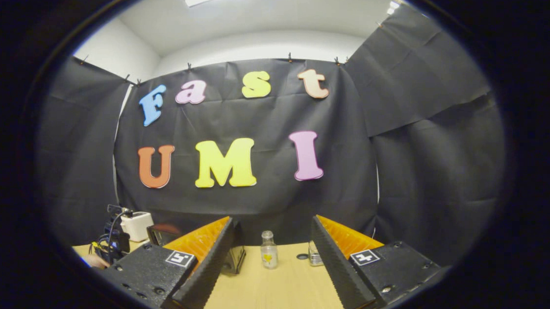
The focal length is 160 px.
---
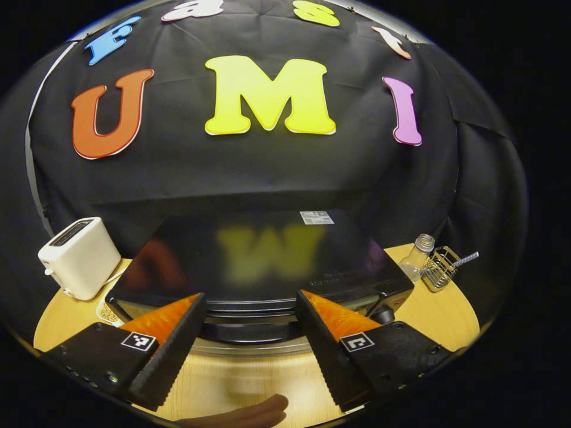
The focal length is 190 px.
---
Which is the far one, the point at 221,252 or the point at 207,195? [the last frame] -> the point at 207,195
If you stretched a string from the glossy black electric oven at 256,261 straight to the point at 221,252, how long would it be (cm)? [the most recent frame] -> roughly 4.1 cm
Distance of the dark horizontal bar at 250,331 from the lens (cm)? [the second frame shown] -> roughly 14.3 cm
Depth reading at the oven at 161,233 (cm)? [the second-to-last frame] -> roughly 40.0 cm
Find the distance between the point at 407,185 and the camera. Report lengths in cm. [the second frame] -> roughly 53.0 cm
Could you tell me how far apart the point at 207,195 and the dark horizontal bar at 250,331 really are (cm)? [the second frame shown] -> roughly 35.6 cm
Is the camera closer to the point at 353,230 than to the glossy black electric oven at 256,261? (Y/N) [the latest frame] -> N
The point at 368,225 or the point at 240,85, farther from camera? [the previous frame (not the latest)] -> the point at 240,85
